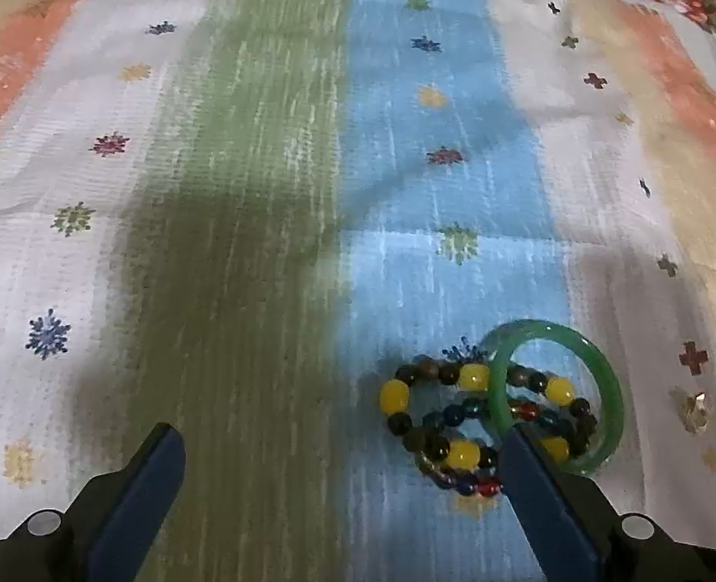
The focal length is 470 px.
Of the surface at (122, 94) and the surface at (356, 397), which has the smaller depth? the surface at (356, 397)
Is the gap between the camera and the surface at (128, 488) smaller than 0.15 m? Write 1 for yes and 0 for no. 1
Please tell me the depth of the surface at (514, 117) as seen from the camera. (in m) ~0.28 m
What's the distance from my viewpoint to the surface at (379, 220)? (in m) ~0.23 m
